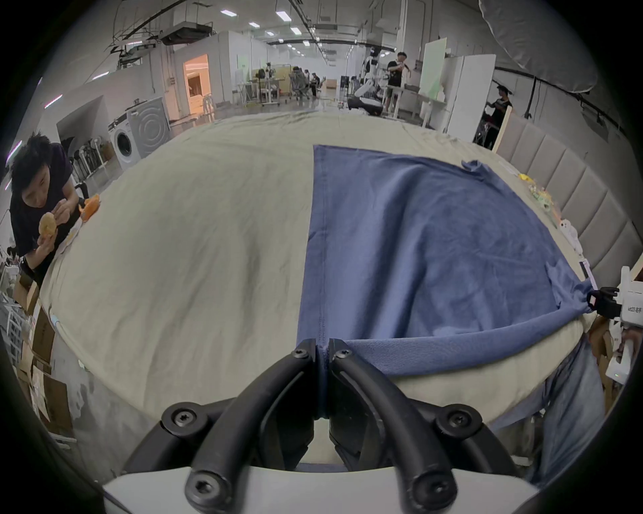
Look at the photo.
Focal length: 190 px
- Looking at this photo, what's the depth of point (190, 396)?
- 10.4 centimeters
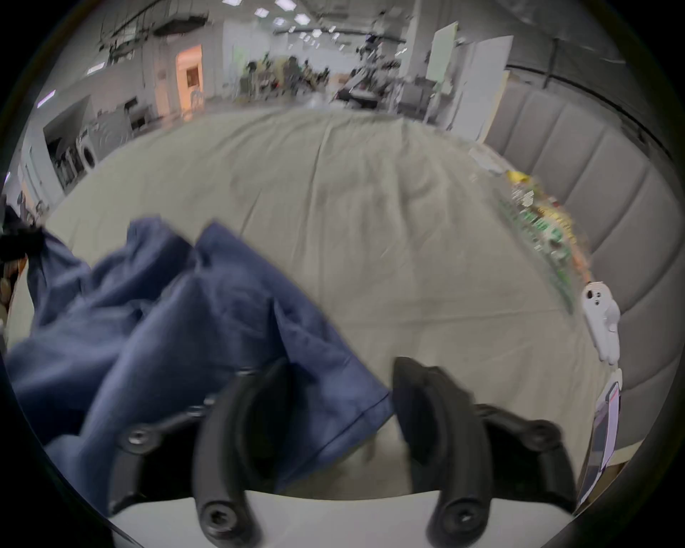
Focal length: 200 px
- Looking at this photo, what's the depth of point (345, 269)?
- 14.5 centimeters
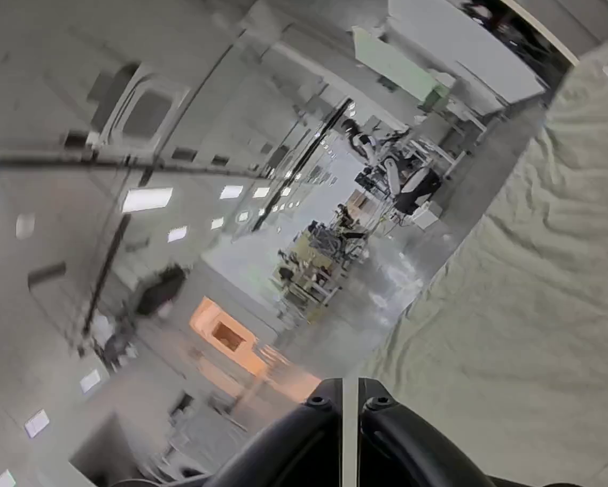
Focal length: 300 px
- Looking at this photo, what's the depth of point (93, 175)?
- 417.0 centimeters
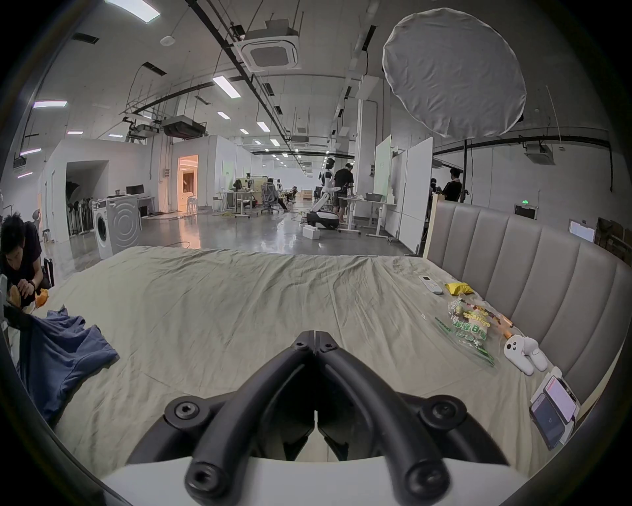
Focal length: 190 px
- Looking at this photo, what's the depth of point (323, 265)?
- 83.6 centimeters
